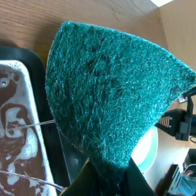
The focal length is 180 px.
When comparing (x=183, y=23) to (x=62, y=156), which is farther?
(x=183, y=23)

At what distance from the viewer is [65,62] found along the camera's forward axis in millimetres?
79

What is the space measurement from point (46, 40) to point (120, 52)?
275 mm

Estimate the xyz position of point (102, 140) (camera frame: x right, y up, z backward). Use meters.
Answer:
(0.002, -0.017, -0.072)

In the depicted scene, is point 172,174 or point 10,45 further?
point 172,174

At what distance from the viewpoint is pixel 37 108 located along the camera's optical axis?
26.0 centimetres

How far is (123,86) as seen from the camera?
2.88 inches

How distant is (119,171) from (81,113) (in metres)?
0.03

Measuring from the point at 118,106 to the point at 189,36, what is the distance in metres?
0.95

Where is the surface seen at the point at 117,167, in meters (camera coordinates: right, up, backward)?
(0.008, -0.028, -0.071)

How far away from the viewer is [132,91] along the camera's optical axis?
73 millimetres

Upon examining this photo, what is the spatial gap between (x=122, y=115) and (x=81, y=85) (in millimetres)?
22

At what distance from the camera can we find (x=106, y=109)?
0.07 metres

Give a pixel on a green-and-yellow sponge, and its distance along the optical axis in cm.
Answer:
(108,93), 7.3 cm

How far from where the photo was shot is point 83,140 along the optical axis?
7.5 cm

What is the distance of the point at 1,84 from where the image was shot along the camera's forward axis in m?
0.23

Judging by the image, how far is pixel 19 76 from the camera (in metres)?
0.25

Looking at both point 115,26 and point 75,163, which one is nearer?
point 75,163
